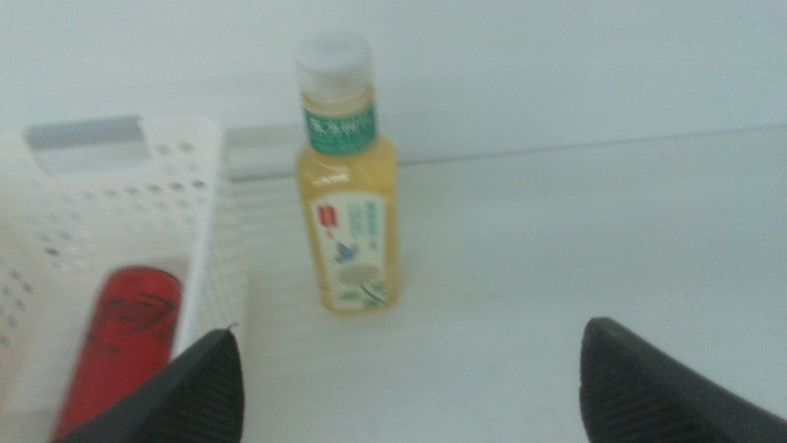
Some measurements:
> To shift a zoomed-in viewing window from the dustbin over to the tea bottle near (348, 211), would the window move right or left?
right
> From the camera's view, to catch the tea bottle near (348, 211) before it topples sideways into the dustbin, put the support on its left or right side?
left
